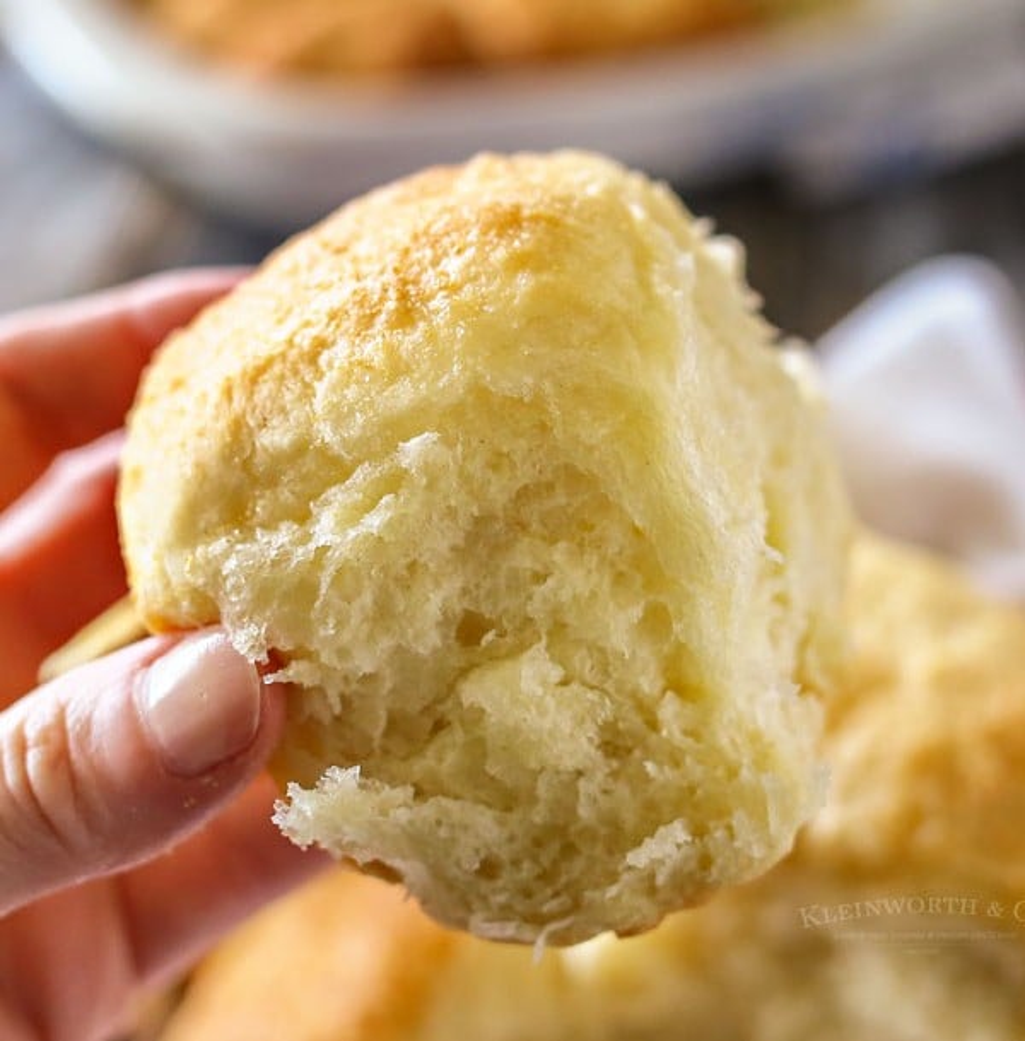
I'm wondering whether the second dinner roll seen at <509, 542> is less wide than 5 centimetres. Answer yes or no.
No
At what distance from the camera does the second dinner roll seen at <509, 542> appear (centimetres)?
Approx. 17.7 centimetres
